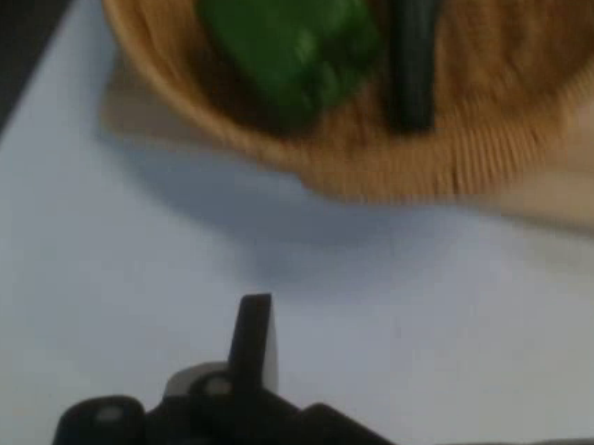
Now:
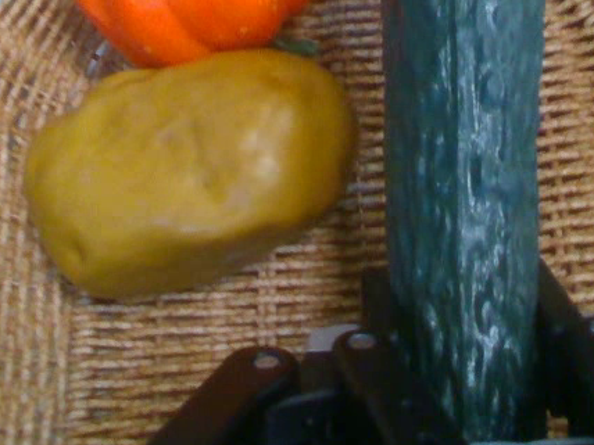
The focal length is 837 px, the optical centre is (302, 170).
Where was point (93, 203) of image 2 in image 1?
out of view
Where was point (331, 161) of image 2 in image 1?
out of view
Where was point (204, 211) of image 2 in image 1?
out of view
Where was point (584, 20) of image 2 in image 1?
out of view
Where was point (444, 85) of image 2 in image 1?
out of view
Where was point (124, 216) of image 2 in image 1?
out of view
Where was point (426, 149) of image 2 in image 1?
out of view
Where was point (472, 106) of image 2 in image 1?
out of view
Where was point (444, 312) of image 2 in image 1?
out of view
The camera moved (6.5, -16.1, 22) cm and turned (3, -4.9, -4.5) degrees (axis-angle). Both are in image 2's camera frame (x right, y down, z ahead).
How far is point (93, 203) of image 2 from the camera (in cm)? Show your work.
Same point in image 1: out of view, so can't triangulate
Depth by eye ≈ 21.3 cm
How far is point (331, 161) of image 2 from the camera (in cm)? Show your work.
Same point in image 1: out of view, so can't triangulate
Depth by eye ≈ 21.9 cm
